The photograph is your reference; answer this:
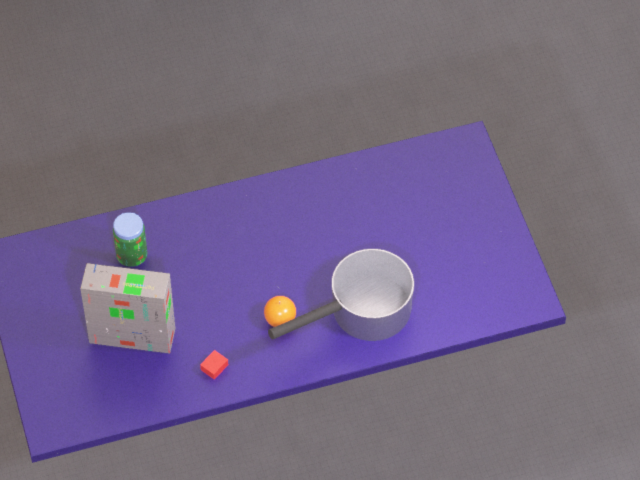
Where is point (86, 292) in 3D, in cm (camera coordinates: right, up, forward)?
(-46.9, -10.6, 454.2)

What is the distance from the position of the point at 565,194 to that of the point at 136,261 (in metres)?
1.603

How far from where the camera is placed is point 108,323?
463.0 centimetres

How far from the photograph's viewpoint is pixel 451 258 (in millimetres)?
4825

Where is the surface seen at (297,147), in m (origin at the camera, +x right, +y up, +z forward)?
(-0.061, 0.249, 6.091)

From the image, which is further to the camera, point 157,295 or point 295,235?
point 295,235

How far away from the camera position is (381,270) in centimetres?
477.9

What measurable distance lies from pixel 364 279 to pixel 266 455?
923 mm

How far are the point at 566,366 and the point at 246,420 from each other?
2.691 ft

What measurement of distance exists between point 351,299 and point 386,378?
0.957 metres

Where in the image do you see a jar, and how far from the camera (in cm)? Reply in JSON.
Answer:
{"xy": [129, 239], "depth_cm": 472.7}

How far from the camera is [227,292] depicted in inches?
188.10

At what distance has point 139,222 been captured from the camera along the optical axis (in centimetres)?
473.7

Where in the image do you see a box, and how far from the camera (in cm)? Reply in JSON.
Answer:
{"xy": [128, 308], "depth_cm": 456.9}

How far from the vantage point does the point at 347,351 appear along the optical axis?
15.406ft

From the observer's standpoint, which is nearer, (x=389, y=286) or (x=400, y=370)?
(x=389, y=286)

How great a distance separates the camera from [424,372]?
18.693 ft

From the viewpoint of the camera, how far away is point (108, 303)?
4.564 metres

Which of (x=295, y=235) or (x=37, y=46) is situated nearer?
(x=295, y=235)
